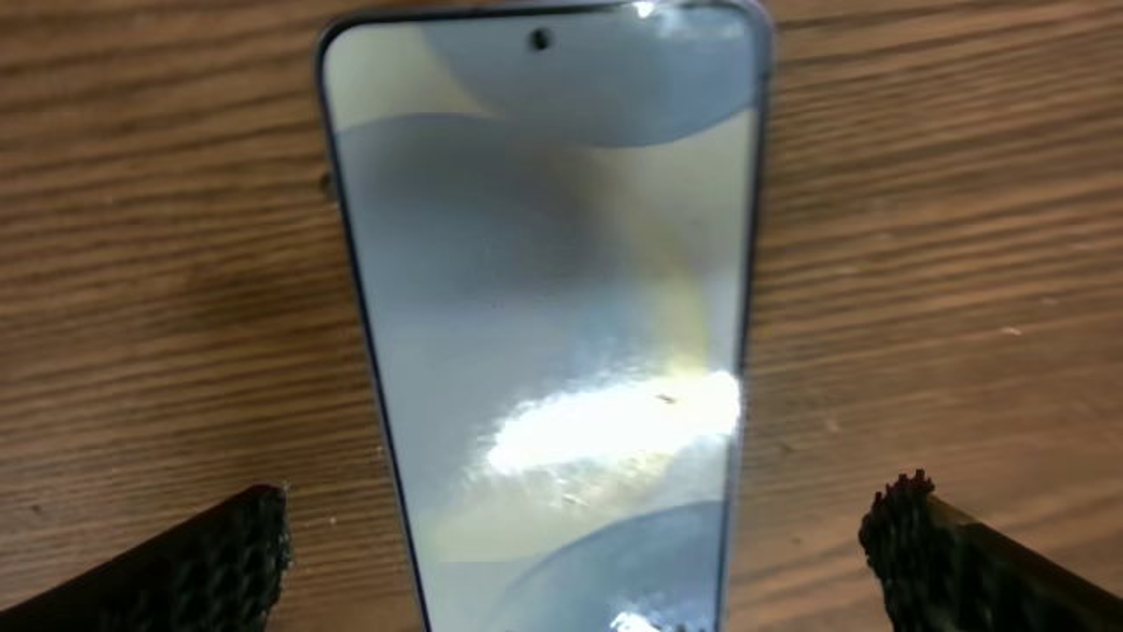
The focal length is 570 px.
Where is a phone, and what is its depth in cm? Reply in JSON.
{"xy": [544, 125], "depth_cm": 10.4}
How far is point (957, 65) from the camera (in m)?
0.102
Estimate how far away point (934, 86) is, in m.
0.104
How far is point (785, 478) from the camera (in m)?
0.137
